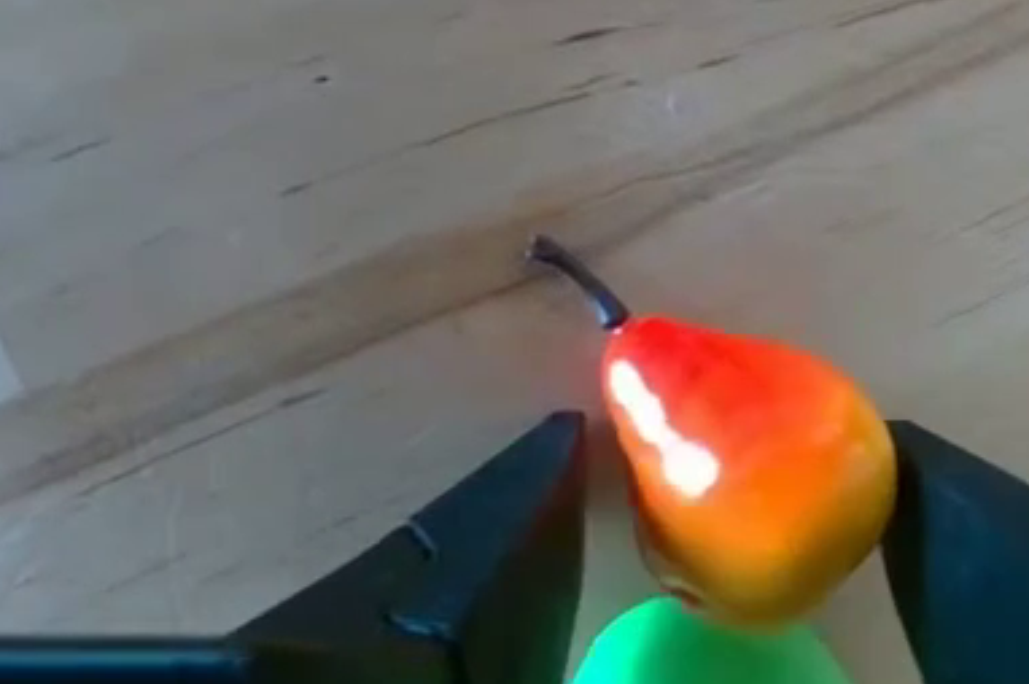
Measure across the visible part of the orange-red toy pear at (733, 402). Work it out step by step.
Real span ~ 2.3 cm
Edges: (623, 444), (827, 367)
Span in pixels = sqrt((827 - 623)**2 + (444 - 367)**2) = 218 px
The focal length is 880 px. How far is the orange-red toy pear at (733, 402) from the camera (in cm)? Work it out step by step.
Depth = focal length * real span / span in pixels = 880 * 2.3 / 218 = 9.3 cm
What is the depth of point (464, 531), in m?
0.072
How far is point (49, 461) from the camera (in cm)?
9.3
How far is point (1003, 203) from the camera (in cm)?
11.4
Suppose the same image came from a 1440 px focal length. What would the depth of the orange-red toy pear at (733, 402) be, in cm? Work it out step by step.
Depth = focal length * real span / span in pixels = 1440 * 2.3 / 218 = 15.2 cm
